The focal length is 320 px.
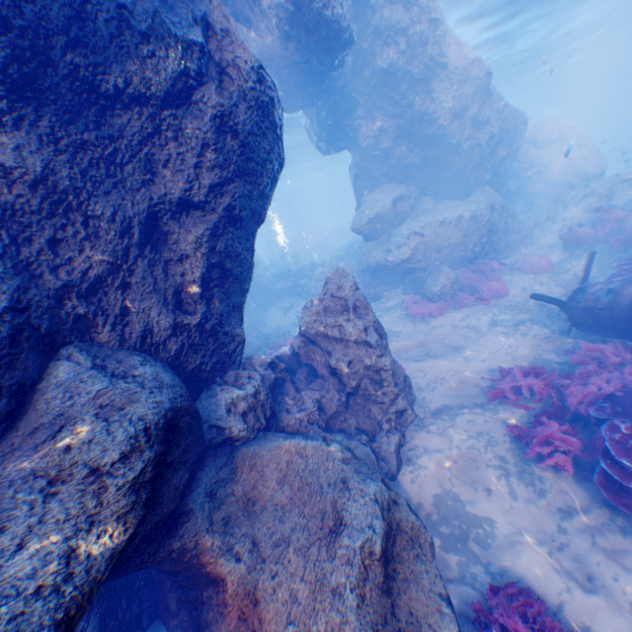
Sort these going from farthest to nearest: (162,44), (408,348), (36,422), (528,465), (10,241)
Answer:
(408,348)
(528,465)
(162,44)
(10,241)
(36,422)

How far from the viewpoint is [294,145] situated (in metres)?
31.5

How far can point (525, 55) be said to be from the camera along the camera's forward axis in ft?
95.8

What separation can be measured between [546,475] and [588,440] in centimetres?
124

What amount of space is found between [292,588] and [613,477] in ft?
18.6

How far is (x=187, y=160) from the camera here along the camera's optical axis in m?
4.86

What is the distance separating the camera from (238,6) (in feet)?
28.6

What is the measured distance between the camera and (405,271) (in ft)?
50.2

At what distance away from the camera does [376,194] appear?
16672 mm

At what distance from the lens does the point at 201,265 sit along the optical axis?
5203 mm

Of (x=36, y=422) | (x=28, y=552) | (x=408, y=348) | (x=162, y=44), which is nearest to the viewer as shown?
(x=28, y=552)

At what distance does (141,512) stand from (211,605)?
84.2 inches

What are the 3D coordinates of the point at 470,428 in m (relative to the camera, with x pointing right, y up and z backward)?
(3.64, -2.64, -7.45)

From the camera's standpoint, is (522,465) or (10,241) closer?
(10,241)

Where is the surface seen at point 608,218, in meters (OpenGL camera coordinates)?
(12.44, 4.13, -13.43)

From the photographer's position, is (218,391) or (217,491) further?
(218,391)

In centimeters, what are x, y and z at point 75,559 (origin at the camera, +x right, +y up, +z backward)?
(-181, -183, -238)

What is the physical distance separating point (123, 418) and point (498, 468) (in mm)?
6823

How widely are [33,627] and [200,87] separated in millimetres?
5973

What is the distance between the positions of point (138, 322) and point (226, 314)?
165cm

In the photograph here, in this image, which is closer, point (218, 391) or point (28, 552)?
point (28, 552)

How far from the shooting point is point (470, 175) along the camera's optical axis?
15.9 meters

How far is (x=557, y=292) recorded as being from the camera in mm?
12086
